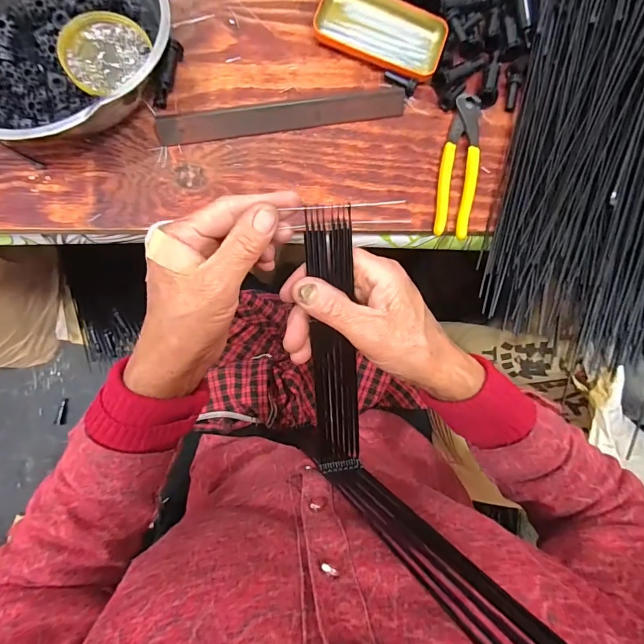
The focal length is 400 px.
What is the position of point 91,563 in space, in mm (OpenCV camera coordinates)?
(-157, 165, 271)

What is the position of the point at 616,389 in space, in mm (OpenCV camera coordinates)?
(343, 79, 462)

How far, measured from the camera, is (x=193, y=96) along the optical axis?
431 mm

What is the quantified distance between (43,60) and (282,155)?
0.260 m

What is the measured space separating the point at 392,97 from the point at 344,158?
9.0 centimetres

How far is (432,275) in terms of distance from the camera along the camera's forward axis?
117.6cm

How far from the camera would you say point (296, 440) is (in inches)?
22.55

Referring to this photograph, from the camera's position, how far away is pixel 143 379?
0.246m

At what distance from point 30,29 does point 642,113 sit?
2.155ft

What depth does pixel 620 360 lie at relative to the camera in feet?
1.501

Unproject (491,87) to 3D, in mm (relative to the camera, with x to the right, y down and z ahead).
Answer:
(195, -270, 457)

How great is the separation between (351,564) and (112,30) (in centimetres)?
51.4

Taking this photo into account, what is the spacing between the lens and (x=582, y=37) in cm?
44.3

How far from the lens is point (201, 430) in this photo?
524 mm

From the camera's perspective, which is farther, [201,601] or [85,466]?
[85,466]

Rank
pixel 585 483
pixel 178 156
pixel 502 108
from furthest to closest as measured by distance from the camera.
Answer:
pixel 502 108
pixel 178 156
pixel 585 483

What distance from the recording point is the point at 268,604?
0.630ft

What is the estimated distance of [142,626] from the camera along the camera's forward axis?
0.186 meters

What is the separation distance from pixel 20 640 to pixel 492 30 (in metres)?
0.680

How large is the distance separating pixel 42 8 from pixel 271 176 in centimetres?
28.1

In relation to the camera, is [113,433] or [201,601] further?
[113,433]

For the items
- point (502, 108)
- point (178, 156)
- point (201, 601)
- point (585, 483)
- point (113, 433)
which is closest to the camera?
point (201, 601)

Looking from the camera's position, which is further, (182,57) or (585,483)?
(182,57)
